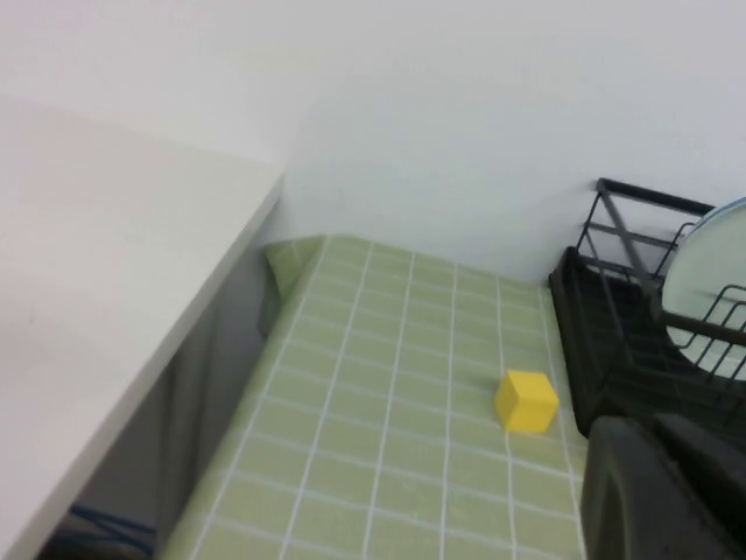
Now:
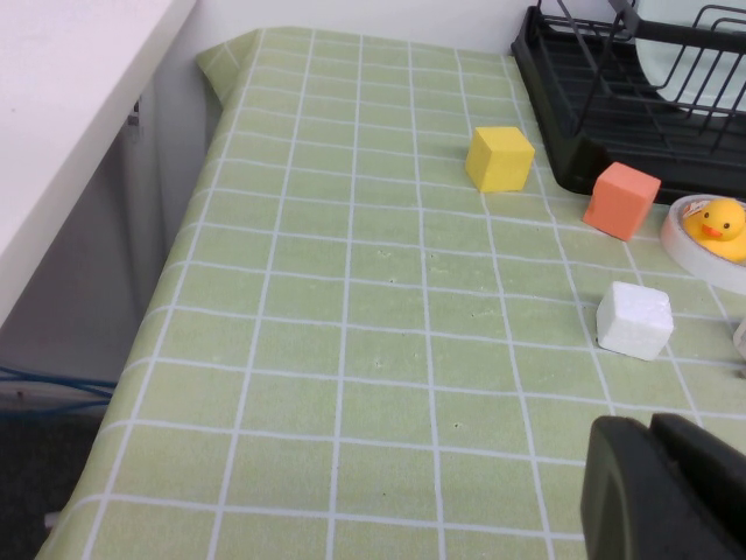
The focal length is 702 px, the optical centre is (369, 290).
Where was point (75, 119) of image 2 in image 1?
[157, 324]
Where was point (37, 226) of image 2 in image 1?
[108, 427]
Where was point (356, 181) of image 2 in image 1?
[392, 403]
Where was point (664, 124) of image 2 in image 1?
[684, 388]
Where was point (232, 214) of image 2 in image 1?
[277, 425]
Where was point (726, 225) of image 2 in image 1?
hidden
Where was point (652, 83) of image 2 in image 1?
[675, 342]
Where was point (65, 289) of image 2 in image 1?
hidden
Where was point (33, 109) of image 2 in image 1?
[123, 309]
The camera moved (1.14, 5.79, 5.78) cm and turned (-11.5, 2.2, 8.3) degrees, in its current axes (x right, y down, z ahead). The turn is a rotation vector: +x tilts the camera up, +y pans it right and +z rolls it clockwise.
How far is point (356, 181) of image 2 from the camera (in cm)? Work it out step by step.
Match in image 1: (392, 403)
Lens distortion: small
Corrected for the turn = (392, 403) rotated by (11.5, -2.2, -8.3) degrees = (371, 259)
Disparity in y = 259 - 181 = 78 px
Pixels from centre = 259 - 290 = -31 px
Depth = (focal length × move down - pixels from centre × move ahead) / disparity = (702 × 5.79 - (-31) × 5.78) / 78 = (4064.58 - (-179.18)) / 78 = 4243.76 / 78 = 54.4 cm
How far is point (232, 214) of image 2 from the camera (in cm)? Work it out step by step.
Match in image 1: (277, 425)
Lens distortion: small
Corrected for the turn = (277, 425) rotated by (11.5, -2.2, -8.3) degrees = (262, 297)
Disparity in y = 297 - 214 = 83 px
Pixels from centre = 297 - 290 = 7 px
Depth = (focal length × move down - pixels from centre × move ahead) / disparity = (702 × 5.79 - 7 × 5.78) / 83 = (4064.58 - 40.46) / 83 = 4024.12 / 83 = 48.5 cm
